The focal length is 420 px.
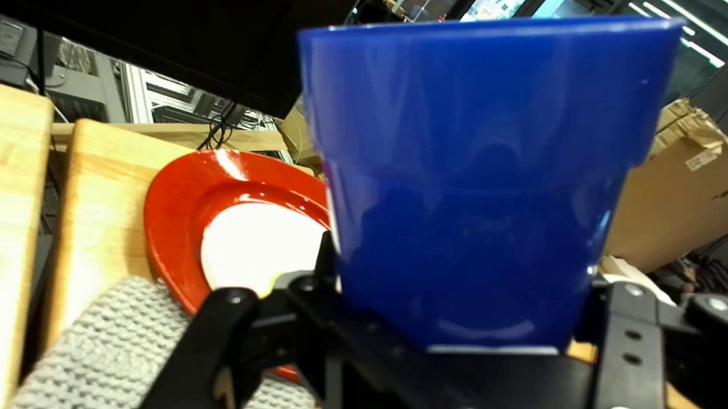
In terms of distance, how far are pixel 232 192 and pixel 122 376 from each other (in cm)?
20.6

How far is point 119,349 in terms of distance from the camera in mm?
238

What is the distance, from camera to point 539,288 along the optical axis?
0.10 metres

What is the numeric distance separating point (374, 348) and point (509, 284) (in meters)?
0.03

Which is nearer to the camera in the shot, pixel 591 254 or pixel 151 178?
pixel 591 254

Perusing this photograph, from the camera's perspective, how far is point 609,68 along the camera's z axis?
0.07m

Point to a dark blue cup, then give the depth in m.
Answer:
(483, 170), 0.078 m

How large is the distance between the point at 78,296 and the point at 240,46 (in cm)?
75.3

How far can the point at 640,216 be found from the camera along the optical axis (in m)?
1.02

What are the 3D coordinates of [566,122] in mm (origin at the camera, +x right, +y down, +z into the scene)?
(35, -14, 73)

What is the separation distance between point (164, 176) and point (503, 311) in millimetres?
318

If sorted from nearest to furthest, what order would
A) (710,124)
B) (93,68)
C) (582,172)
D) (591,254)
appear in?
(582,172) → (591,254) → (710,124) → (93,68)

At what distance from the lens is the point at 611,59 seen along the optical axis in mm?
68

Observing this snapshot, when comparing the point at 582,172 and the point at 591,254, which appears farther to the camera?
the point at 591,254

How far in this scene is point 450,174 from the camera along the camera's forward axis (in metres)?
0.08

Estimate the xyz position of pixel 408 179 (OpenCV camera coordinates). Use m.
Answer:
(0.009, -0.005, 0.084)

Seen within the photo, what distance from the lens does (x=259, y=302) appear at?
4.46 inches

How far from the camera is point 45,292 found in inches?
10.33
